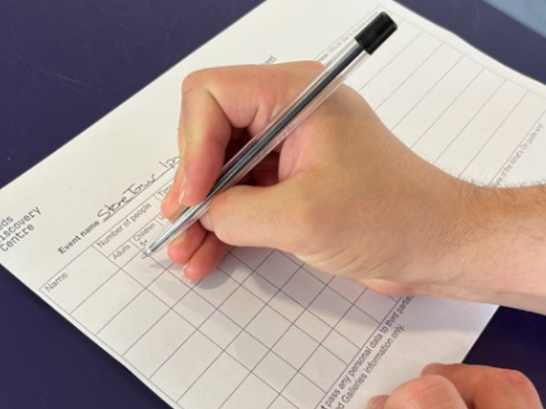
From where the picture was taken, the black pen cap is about 35.0 cm away.
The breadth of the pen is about 0.8 cm.
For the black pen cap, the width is 0.9 cm.
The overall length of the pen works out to 13.6 cm.
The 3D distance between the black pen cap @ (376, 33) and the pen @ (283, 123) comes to 5.4 cm.
